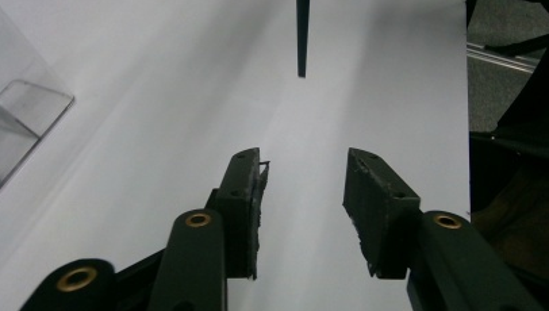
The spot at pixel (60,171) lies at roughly 8.1 inches from the camera.
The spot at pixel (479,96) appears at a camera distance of 45.0 inches.
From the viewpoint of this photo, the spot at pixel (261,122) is 9.2 inches away.
